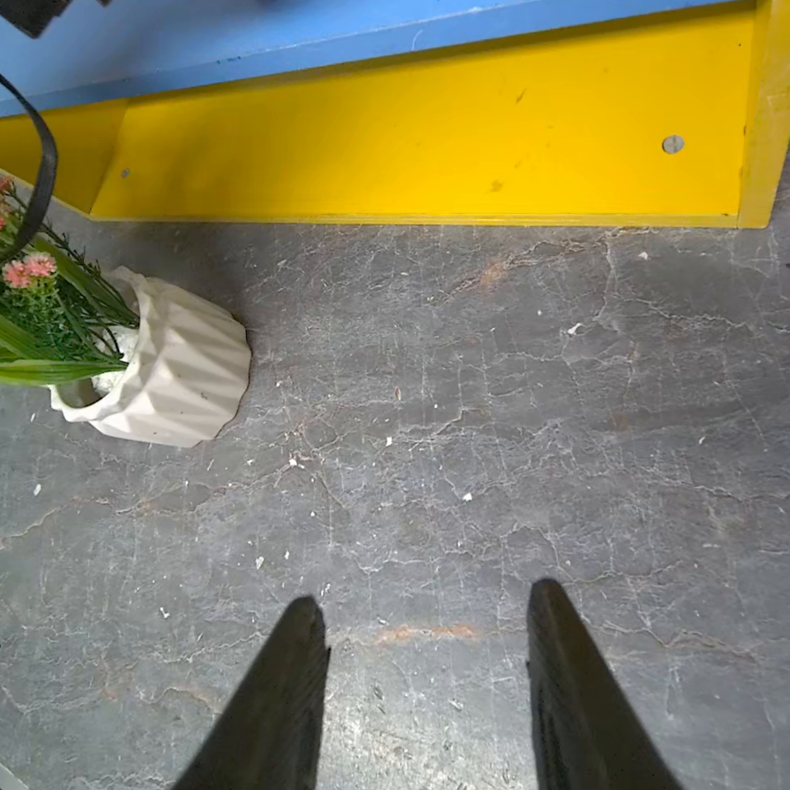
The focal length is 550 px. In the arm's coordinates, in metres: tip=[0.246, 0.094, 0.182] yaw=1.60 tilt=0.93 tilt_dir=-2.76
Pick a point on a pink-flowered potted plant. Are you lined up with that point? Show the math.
Pink-flowered potted plant: at (138, 355)
Where the gripper would land, going straight down: (583, 598)
Gap right in the picture ≈ -0.208 m
Gap up in the picture ≈ 0.109 m
Picture right, in the arm's axes = (cos(yaw), sin(yaw)) = (cos(1.60), sin(1.60)) = (-0.029, 1.000)
Picture up, in the arm's axes = (-sin(yaw), cos(yaw)) = (-1.000, -0.029)
Move = gap right × picture right + gap up × picture up = -0.208 × (-0.029, 1.000) + 0.109 × (-1.000, -0.029) = (-0.103, -0.211) m
Target = tip + move = (0.246, 0.094) + (-0.103, -0.211) = (0.143, -0.117) m
Length of the move = √((-0.103)² + (-0.211)²) = 0.235 m
Lined up (within 0.02 m)? 0.235 ≥ 0.02, so no
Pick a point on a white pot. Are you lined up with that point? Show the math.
White pot: at (171, 400)
Where the gripper would land, going straight down: (583, 598)
Gap right in the picture ≈ -0.211 m
Gap up in the picture ≈ 0.094 m
Picture right, in the arm's axes = (cos(yaw), sin(yaw)) = (cos(1.60), sin(1.60)) = (-0.029, 1.000)
Picture up, in the arm's axes = (-sin(yaw), cos(yaw)) = (-1.000, -0.029)
Move = gap right × picture right + gap up × picture up = -0.211 × (-0.029, 1.000) + 0.094 × (-1.000, -0.029) = (-0.088, -0.214) m
Target = tip + move = (0.246, 0.094) + (-0.088, -0.214) = (0.158, -0.120) m
Length of the move = √((-0.088)² + (-0.214)²) = 0.231 m
Lined up (within 0.02 m)? 0.231 ≥ 0.02, so no
